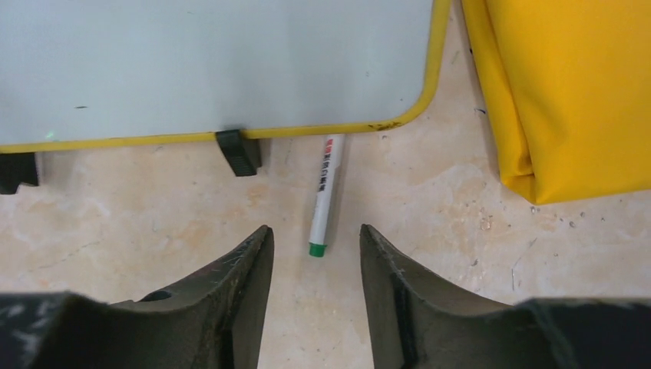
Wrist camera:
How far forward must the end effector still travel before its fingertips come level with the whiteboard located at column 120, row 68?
56 millimeters.
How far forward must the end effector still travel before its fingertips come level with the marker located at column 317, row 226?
27 millimeters.
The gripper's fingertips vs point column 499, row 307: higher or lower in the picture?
Higher.
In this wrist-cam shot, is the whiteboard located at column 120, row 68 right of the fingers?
No.
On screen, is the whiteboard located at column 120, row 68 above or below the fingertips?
Above.
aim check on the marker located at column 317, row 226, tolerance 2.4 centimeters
No.
